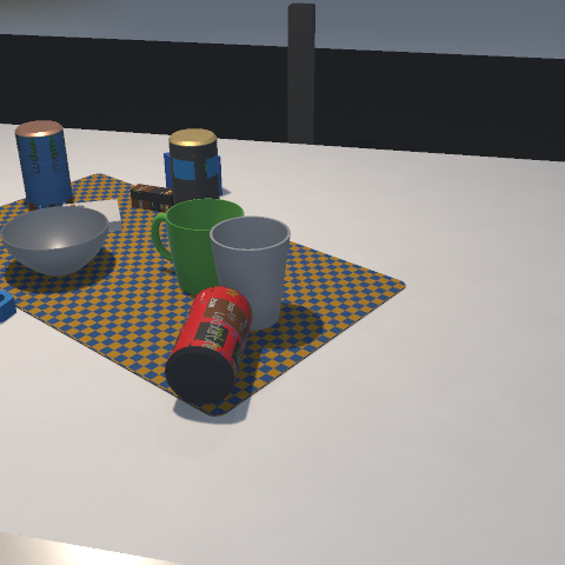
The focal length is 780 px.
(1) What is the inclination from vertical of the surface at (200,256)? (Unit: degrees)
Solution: 5
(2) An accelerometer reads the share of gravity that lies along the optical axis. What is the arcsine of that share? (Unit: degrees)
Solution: 29
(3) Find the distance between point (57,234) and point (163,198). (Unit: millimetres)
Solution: 173
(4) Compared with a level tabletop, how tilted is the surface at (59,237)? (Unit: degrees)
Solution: 48
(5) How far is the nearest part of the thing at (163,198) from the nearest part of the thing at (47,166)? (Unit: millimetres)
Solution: 89
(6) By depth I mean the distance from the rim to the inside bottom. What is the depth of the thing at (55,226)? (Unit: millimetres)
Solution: 52
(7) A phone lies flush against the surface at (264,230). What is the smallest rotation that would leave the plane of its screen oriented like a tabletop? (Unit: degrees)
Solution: 83
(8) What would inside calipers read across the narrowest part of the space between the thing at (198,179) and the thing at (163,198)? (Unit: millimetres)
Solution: 6
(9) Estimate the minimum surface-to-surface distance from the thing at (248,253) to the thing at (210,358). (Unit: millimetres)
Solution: 11
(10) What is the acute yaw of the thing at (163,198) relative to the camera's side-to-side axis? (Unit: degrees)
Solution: 21
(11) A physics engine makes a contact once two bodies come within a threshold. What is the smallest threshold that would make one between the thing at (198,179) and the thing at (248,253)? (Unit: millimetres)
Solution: 215
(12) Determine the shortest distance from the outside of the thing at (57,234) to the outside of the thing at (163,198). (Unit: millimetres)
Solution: 134
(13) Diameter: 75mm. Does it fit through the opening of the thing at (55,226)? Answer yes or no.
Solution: yes
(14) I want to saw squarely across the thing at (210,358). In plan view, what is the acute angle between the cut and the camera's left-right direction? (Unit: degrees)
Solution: 7
